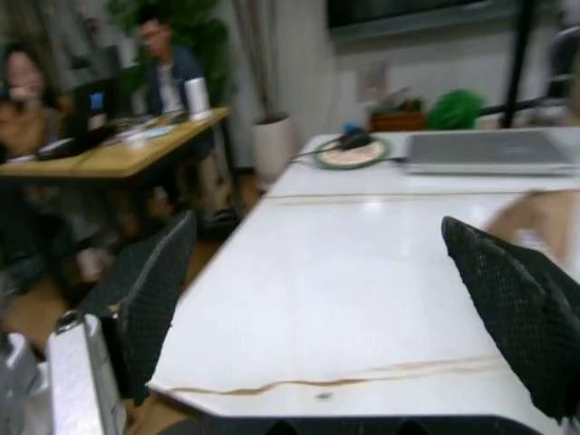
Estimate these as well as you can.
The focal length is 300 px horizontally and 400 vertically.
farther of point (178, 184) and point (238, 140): point (238, 140)
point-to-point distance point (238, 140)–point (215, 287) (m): 2.8
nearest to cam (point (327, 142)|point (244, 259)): point (244, 259)
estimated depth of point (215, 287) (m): 0.5
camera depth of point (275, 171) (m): 2.5
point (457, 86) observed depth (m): 2.2
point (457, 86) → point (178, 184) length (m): 2.2
